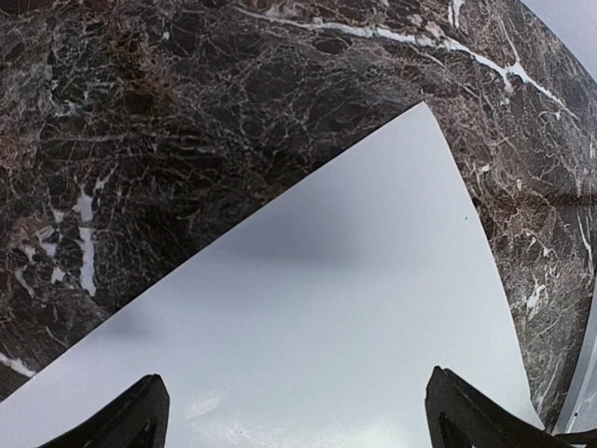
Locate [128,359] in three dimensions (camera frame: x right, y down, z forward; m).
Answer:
(-0.065, 0.054, 0.109)

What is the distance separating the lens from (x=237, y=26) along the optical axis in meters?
0.117

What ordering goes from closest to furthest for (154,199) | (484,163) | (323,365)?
(154,199), (323,365), (484,163)

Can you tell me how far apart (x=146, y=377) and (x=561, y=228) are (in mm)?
276

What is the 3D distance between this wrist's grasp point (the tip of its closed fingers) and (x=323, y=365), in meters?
0.042

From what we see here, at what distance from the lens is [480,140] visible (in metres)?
0.155

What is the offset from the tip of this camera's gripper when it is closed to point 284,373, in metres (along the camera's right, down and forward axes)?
(-0.005, 0.009, 0.035)

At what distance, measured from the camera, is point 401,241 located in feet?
0.461

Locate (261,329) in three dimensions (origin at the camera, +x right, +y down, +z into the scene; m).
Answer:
(-0.012, 0.042, 0.124)

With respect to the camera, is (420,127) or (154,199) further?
(420,127)

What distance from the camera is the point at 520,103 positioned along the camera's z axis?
168 millimetres

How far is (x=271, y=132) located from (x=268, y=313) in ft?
0.236

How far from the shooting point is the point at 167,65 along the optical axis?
0.110m

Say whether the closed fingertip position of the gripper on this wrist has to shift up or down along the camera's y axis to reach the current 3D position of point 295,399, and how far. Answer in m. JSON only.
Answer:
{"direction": "down", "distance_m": 0.024}

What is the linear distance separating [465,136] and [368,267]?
0.091m

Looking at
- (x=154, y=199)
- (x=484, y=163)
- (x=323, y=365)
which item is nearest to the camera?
(x=154, y=199)

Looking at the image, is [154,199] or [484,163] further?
[484,163]

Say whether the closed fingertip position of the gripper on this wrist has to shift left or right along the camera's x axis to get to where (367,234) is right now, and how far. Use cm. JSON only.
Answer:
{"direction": "right", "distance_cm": 3.0}

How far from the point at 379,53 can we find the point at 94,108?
0.129m

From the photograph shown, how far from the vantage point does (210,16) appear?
11.3 centimetres

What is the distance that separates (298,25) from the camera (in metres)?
0.124

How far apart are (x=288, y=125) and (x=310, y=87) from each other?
2.0 cm

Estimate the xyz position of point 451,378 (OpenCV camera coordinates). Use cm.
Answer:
(4.7, 4.5, 7.9)

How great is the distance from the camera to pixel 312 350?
0.130 meters

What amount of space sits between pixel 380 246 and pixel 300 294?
0.041 m

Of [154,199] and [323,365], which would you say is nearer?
[154,199]

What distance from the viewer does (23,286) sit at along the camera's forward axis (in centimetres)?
9.7
